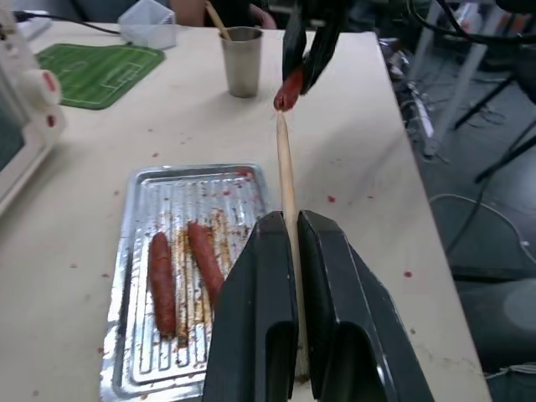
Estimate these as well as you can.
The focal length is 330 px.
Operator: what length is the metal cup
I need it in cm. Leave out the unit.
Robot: 10.0
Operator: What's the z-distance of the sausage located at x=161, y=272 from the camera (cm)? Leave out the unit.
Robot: 25.7
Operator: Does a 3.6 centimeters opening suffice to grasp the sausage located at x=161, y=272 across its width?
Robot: Yes.
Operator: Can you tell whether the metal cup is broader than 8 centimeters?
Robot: No.
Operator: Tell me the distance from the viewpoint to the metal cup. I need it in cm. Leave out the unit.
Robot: 45.9
